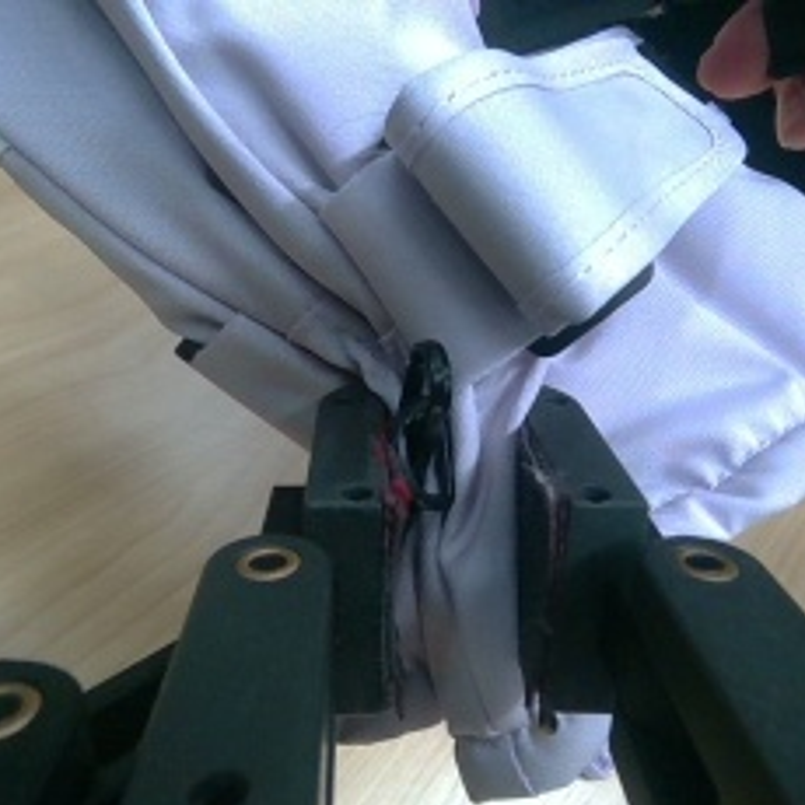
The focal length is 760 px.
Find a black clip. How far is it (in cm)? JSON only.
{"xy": [425, 407], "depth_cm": 9.1}
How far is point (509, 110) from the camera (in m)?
0.088
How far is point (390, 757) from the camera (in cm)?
21.7
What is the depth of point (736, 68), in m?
0.163
